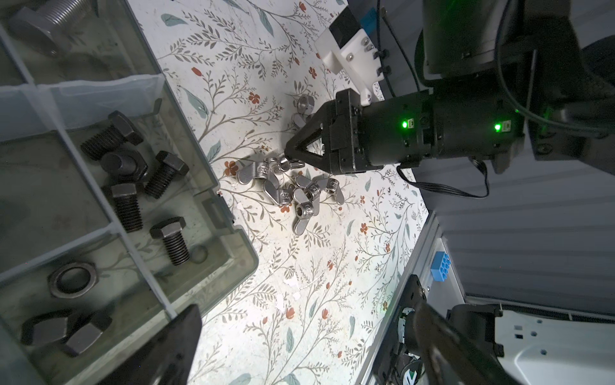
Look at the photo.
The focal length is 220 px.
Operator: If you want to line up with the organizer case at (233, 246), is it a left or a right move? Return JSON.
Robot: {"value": "left"}
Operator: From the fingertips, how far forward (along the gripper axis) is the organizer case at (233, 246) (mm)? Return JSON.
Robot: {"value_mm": 96}
